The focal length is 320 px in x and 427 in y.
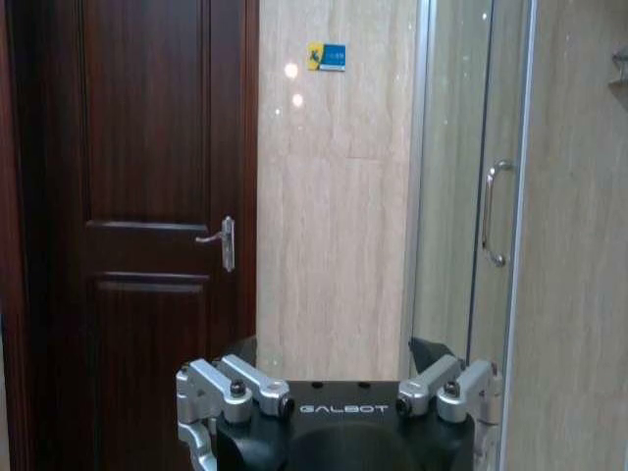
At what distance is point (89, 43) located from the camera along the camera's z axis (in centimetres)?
102.9

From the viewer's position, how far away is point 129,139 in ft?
3.476

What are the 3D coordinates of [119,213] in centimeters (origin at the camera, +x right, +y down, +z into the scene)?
(-67.2, -7.2, 107.5)

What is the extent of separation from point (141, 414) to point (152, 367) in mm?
142

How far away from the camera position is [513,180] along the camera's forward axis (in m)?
0.601

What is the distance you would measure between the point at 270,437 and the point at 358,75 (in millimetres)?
987

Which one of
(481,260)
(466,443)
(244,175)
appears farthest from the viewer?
(244,175)

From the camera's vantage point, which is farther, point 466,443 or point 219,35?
point 219,35

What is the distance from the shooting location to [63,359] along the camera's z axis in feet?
3.619

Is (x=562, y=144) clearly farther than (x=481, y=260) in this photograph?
Yes

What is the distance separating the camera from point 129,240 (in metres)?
1.085

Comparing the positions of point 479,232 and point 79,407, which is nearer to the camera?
point 479,232

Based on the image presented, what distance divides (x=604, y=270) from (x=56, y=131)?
6.115 ft

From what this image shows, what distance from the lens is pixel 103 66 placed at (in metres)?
1.038

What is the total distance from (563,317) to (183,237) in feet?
4.318

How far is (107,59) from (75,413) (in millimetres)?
925

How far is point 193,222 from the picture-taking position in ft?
3.579

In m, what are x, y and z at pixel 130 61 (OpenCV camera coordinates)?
(-0.613, -0.444, 1.041)

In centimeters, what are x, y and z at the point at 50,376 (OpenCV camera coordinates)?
(-91.9, 34.7, 109.2)

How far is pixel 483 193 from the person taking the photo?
0.661m

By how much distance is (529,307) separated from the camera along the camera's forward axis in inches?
42.33

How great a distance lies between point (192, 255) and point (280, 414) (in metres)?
1.063

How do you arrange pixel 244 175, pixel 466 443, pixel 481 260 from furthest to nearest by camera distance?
1. pixel 244 175
2. pixel 481 260
3. pixel 466 443
